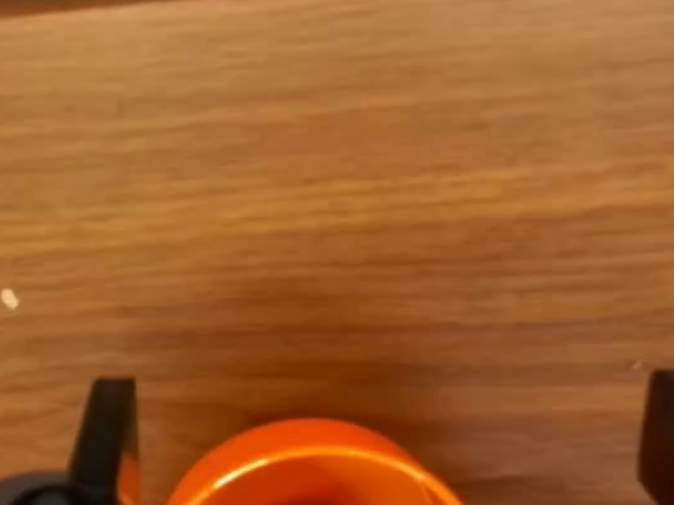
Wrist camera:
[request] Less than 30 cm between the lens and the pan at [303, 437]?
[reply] Yep
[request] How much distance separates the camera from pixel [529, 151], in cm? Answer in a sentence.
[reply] The camera is 24.2 cm from pixel [529, 151].
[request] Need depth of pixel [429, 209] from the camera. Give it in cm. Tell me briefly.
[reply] Looks like 24.4 cm.
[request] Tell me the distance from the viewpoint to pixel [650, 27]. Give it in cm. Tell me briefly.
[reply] About 23.7 cm.
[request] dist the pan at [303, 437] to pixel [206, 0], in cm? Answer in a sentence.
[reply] It's about 11.0 cm.
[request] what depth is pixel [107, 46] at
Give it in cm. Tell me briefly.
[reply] Somewhere near 23.3 cm.
